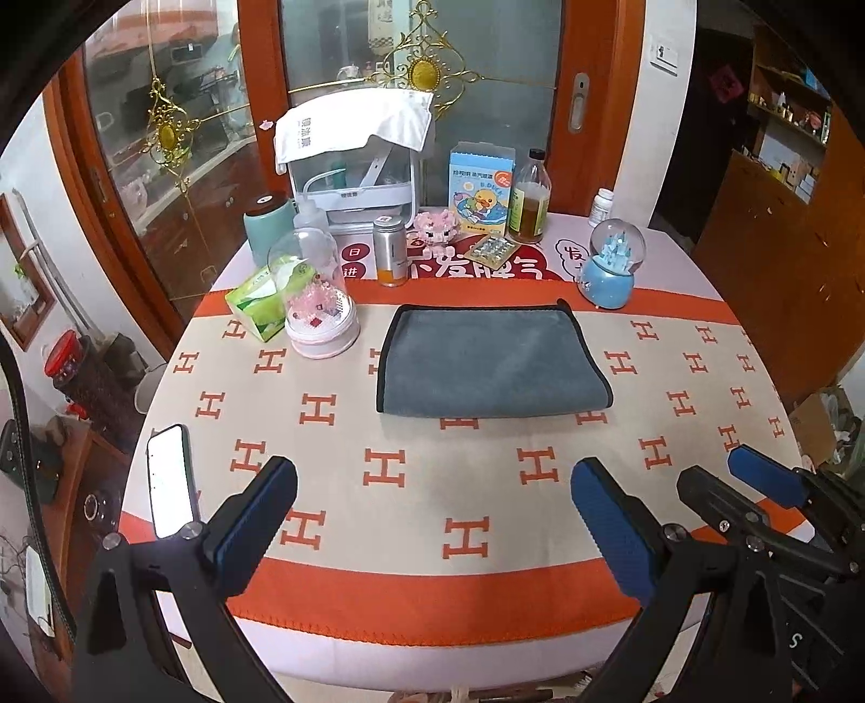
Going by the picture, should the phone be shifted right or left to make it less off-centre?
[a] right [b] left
a

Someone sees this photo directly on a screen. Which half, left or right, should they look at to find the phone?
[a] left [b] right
a

